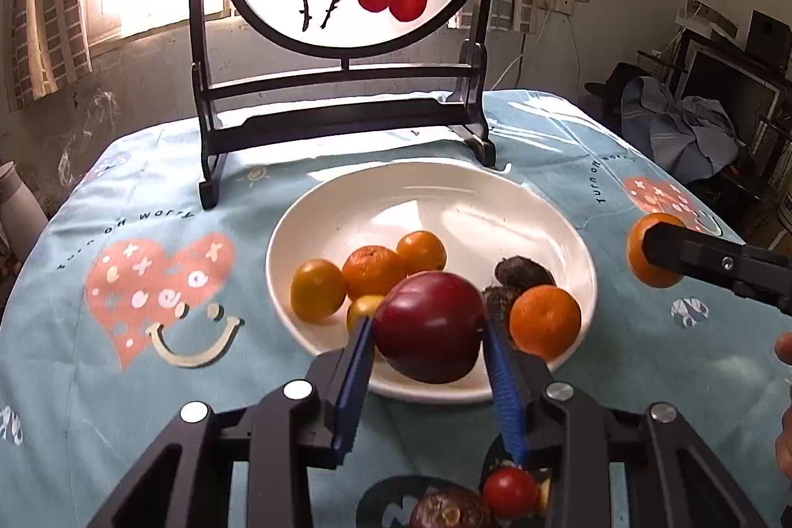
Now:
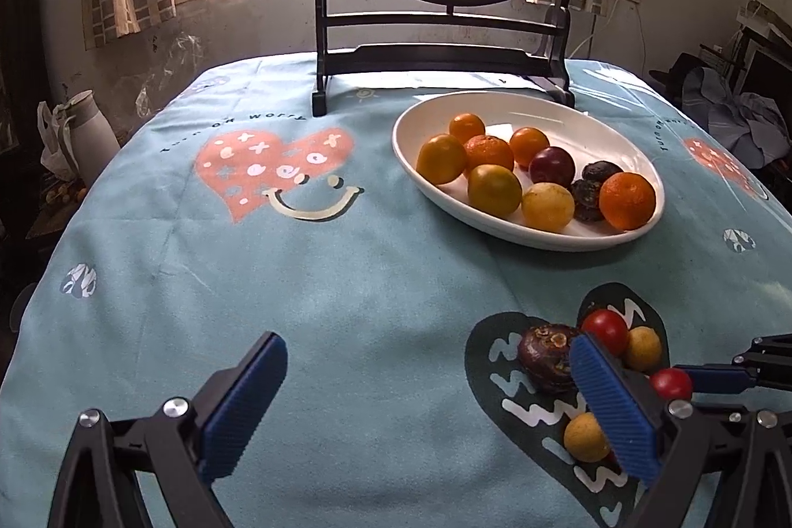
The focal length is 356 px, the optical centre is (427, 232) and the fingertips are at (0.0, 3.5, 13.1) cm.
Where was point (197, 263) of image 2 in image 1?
[98, 418]
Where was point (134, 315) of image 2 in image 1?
[60, 471]
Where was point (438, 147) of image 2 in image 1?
[310, 279]
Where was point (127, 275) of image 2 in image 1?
[45, 426]
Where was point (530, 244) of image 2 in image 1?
[424, 402]
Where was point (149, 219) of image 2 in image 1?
[52, 361]
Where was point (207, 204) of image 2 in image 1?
[98, 344]
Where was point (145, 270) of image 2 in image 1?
[58, 423]
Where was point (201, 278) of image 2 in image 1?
[103, 435]
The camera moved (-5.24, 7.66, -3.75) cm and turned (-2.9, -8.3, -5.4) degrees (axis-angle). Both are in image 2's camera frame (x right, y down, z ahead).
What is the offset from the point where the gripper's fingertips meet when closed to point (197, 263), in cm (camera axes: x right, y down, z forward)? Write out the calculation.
In image 1: (98, 418)
Lens distortion: too large to triangulate
Estimated depth: about 20.8 cm
Right of the camera: about -15.9 cm
Down from the camera: about 2.1 cm
Offset = (right, down, depth) - fingertips = (-15.9, 2.1, 20.8) - (0.0, 3.5, 13.1) = (-15.9, -1.4, 7.7) cm
If I closed now, would that point be between the fingertips? no
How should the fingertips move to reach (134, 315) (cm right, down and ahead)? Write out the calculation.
In image 1: (60, 471)
Lens distortion: too large to triangulate
Estimated depth: about 16.9 cm
Right of the camera: about -19.2 cm
Down from the camera: about 5.4 cm
Offset = (right, down, depth) - fingertips = (-19.2, 5.4, 16.9) - (0.0, 3.5, 13.1) = (-19.2, 1.9, 3.8) cm
If I closed now, would that point be between the fingertips? no
